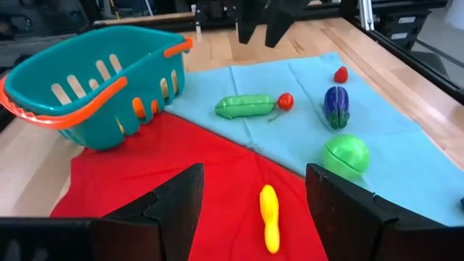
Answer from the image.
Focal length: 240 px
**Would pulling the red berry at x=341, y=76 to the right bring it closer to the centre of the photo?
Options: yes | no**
no

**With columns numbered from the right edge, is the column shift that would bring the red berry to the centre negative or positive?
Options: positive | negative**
positive

